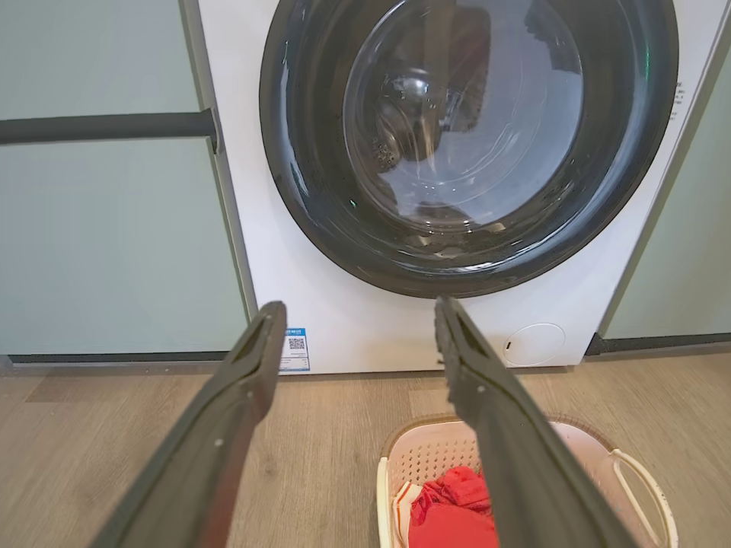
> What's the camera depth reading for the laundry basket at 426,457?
51.6 cm
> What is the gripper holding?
Nothing; its jaws are open
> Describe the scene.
A white front-loading washing machine with a large dark round door stands between pale green cabinet panels on a wood-look floor. A light pink basket with red fabric inside sits on the floor in front of it. Two dark gripper fingers reach in from the bottom of the view.
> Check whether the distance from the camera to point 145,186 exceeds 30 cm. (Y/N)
Y
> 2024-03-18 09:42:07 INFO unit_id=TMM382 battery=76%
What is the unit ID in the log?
The unit ID is TMM382.
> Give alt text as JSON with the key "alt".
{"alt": "Open gripper jaws in front of a white front-loading washing machine, with a basket of red fabric on the floor"}
